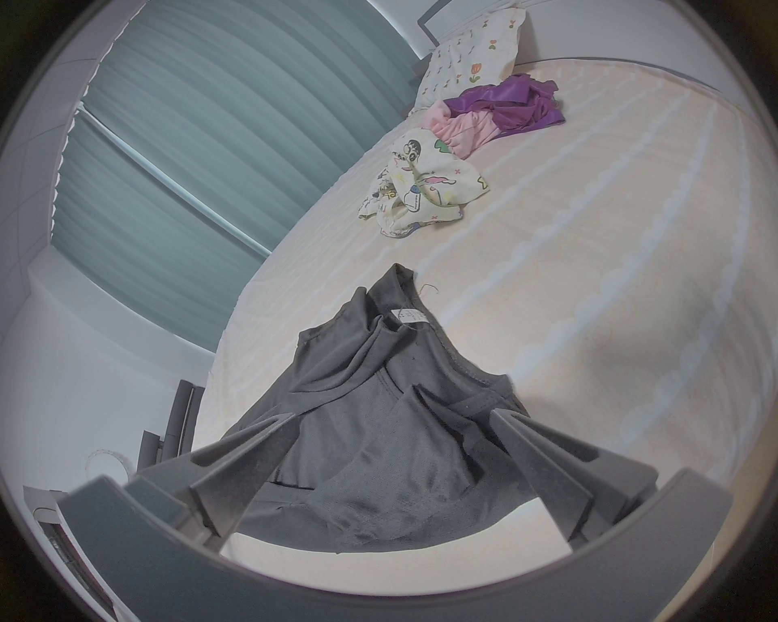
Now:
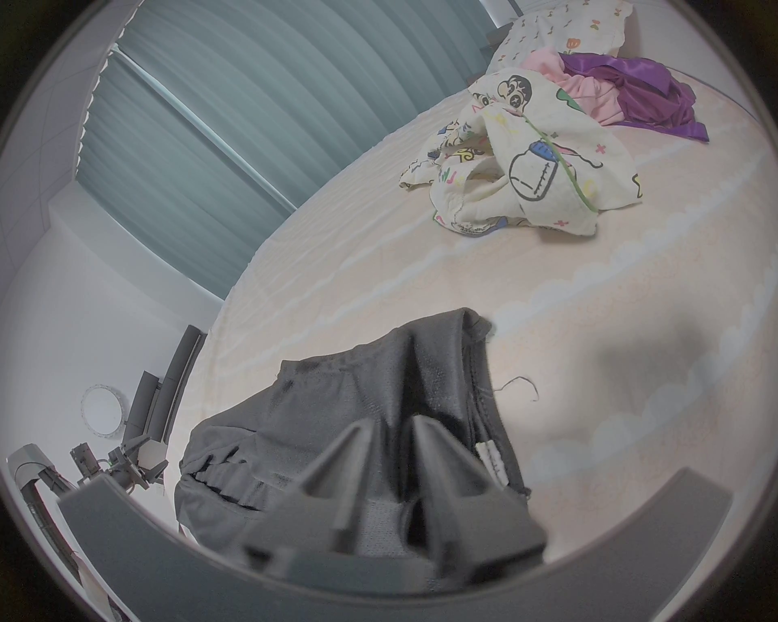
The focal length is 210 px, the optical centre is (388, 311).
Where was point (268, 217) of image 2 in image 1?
[244, 266]
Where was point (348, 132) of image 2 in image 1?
[306, 176]
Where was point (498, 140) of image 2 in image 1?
[398, 188]
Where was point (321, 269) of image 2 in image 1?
[314, 284]
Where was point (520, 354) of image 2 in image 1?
[427, 278]
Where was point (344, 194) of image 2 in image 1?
[317, 231]
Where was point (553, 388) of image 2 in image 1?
[443, 285]
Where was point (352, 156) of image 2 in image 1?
[313, 197]
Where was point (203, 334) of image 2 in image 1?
[197, 385]
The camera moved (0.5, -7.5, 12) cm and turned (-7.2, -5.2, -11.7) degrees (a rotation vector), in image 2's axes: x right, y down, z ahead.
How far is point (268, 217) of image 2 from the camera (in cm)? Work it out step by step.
In image 1: (244, 266)
Lens distortion: too large to triangulate
Depth ~ 140.4 cm
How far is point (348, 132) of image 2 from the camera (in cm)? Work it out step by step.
In image 1: (306, 176)
Lens distortion: too large to triangulate
Depth ~ 102.7 cm
